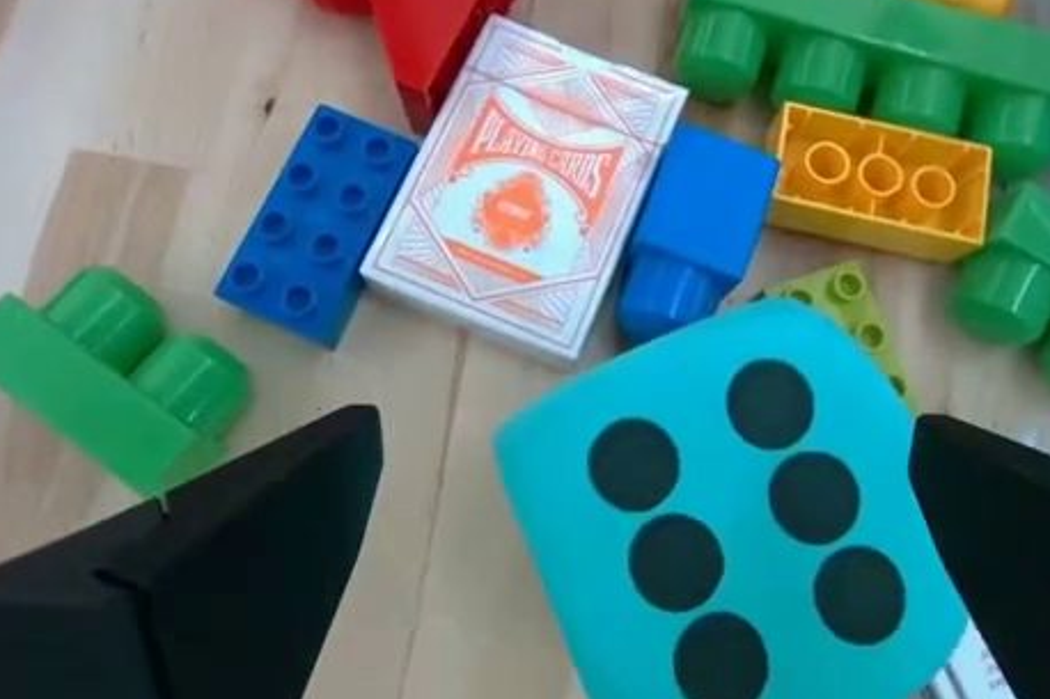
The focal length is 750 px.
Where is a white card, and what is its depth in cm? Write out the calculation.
Position in the image: (526, 179)
Endpoints: (465, 322), (577, 51)
Size in pixels = √((577 - 465)² + (322 - 51)²) = 293 px
True size ≈ 9.0 cm
Distance from the camera = focal length × true size / size in pixels = 750 × 9.0 / 293 = 23.0 cm
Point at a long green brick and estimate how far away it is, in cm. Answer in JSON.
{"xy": [888, 60], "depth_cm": 22.6}
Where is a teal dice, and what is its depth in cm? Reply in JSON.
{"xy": [730, 507], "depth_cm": 13.8}
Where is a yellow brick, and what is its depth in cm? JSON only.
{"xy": [883, 177], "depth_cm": 22.2}
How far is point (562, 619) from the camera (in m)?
0.136
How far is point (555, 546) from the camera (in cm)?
13.7
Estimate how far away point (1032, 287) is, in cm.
21.0
